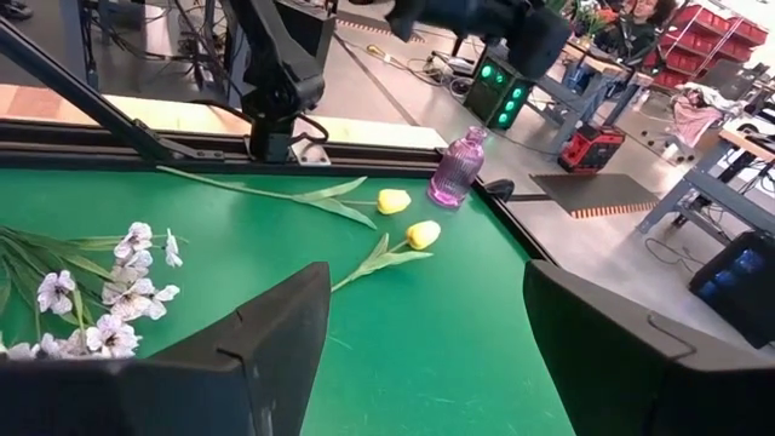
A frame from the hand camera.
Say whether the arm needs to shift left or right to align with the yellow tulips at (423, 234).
right
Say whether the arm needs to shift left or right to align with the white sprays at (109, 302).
left
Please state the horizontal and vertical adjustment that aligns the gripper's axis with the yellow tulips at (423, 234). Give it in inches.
right: 1.6 inches, down: 6.0 inches
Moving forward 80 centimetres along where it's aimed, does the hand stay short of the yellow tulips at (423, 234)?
no
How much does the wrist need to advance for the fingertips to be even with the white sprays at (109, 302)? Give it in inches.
6.7 inches
